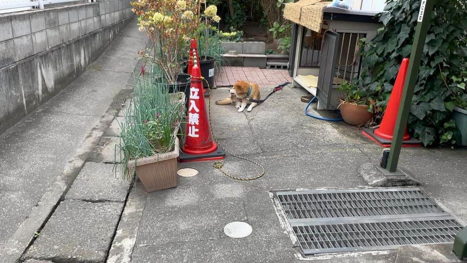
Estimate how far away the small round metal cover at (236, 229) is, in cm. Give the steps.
Opposite edges: (223, 229), (252, 229)
Actual size ≈ 22.6 cm
Apparent size = 252 − 223 = 29 px
Focal length ≈ 350 px
Depth = focal length × actual size ÷ apparent size = 350 × 22.6 ÷ 29 = 272.8 cm
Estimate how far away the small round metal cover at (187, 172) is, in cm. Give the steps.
Opposite edges: (176, 172), (198, 172)
Actual size ≈ 21.8 cm
Apparent size = 198 − 176 = 22 px
Depth = focal length × actual size ÷ apparent size = 350 × 21.8 ÷ 22 = 346.8 cm
